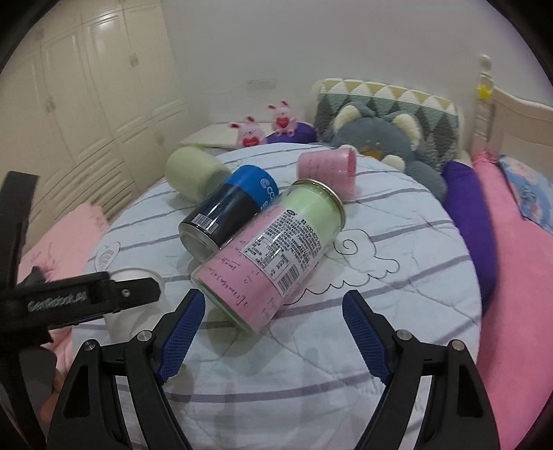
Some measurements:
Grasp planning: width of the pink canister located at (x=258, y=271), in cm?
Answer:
5.8 cm
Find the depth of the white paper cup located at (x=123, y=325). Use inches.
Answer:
4.8 in
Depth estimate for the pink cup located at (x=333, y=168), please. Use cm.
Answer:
23.2 cm
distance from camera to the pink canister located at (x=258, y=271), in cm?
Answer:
13.6 cm
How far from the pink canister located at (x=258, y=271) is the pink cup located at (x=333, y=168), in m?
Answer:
0.160 m
